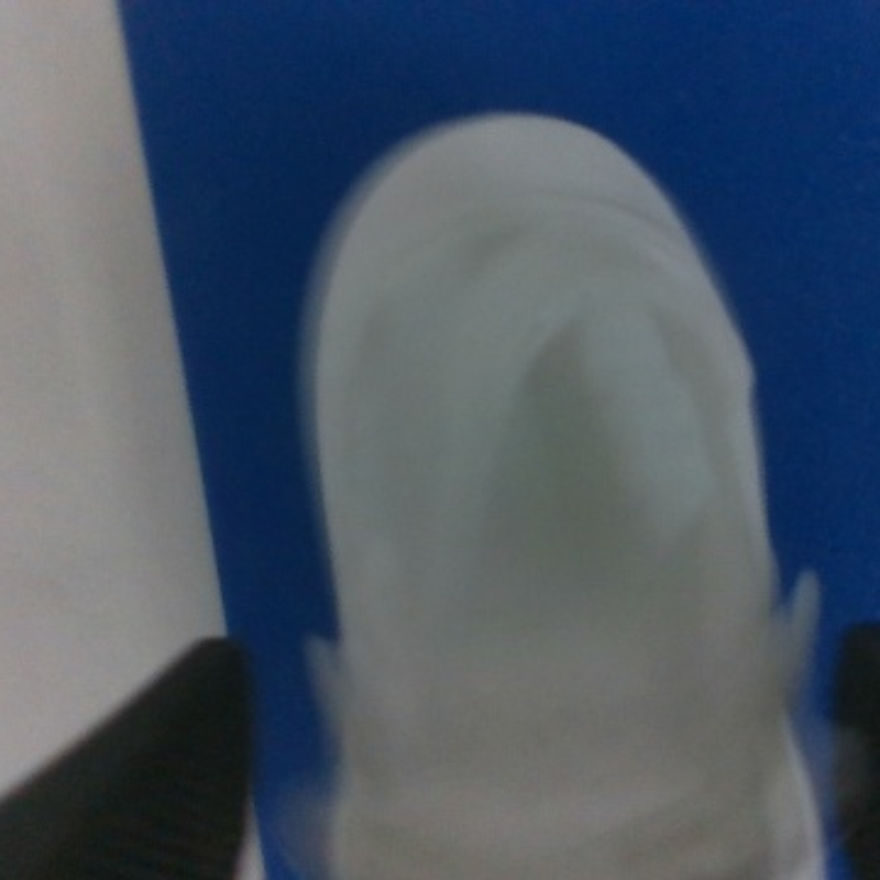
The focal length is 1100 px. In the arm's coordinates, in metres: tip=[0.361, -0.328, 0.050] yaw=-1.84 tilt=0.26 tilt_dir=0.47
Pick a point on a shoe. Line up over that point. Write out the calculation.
Shoe: at (551, 465)
Spot straight below the gripper: (571, 635)
Error right in the image ≈ -0.002 m
Error up in the image ≈ 0.022 m
Image right, in the arm's axes = (cos(yaw), sin(yaw)) = (cos(-1.84), sin(-1.84)) = (-0.266, -0.964)
Image up, in the arm's axes = (-sin(yaw), cos(yaw)) = (0.964, -0.266)
Move = error right * image right + error up * image up = -0.002 * (-0.266, -0.964) + 0.022 * (0.964, -0.266) = (0.022, -0.004) m
New position = tip + move = (0.361, -0.328) + (0.022, -0.004) = (0.383, -0.332) m
Length of the move = sqrt(0.022^2 + (-0.004)^2) = 0.022 m
Lined up before the move (within 0.02 m)? 0.022 >= 0.02, so no
